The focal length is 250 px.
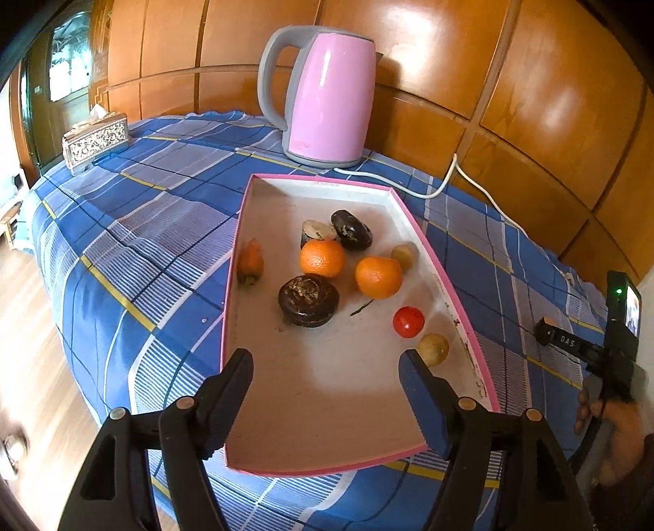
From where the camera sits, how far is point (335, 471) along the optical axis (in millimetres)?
103

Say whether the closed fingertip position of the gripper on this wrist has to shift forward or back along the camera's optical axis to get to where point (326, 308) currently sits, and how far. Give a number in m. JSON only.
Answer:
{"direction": "forward", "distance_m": 0.046}

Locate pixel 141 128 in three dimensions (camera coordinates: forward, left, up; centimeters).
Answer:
(48.3, 54.4, 46.3)

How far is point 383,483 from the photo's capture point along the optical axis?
0.13 metres

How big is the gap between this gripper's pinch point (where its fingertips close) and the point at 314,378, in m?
0.04

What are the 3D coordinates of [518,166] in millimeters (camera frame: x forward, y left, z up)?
(375, -415, 253)

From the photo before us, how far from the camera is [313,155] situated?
1.191 feet

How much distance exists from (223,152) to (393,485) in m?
0.51

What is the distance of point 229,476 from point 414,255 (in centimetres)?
25.5

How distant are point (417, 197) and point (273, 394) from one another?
36.9 centimetres

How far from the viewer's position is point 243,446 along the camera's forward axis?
124 mm

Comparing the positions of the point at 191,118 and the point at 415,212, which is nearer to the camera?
the point at 415,212

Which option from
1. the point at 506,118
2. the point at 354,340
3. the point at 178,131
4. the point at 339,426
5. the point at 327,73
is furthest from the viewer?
the point at 178,131

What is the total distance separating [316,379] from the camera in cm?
16.4

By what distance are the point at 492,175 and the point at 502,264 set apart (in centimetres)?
23.8

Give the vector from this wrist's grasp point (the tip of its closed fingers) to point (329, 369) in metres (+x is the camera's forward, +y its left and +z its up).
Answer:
(0.040, -0.003, -0.025)

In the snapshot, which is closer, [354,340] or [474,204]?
[354,340]

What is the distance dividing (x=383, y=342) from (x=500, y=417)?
13.1 cm

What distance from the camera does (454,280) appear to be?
0.27 metres

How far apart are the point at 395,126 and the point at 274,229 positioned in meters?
0.40

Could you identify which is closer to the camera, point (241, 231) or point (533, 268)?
point (241, 231)

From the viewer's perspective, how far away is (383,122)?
45.0cm

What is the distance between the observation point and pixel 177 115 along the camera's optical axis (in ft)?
1.96

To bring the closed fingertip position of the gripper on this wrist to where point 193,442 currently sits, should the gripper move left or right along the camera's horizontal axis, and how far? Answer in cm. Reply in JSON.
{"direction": "left", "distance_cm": 3.7}

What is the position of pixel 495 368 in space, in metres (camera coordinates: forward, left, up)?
(0.200, -0.171, -0.084)

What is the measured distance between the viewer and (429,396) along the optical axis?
0.08m

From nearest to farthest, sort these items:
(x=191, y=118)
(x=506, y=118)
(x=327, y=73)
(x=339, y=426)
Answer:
(x=339, y=426) < (x=327, y=73) < (x=506, y=118) < (x=191, y=118)
